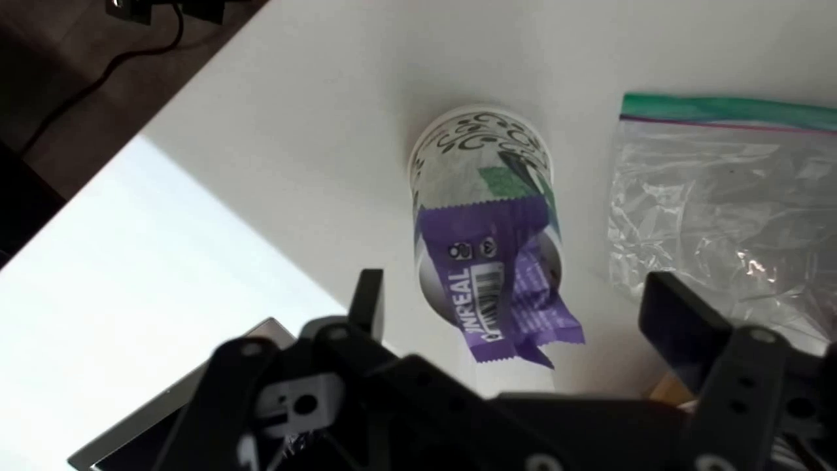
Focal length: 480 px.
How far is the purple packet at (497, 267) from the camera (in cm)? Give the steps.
Real span ≈ 6.1 cm
Edges: (479, 203), (522, 357)
Span in pixels = √((522 − 479)² + (357 − 203)²) = 160 px
Distance = focal length × real span ÷ span in pixels = 480 × 6.1 ÷ 160 = 18.3 cm
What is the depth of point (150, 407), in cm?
42.7
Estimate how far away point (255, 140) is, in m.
0.306
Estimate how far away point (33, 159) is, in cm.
134.3
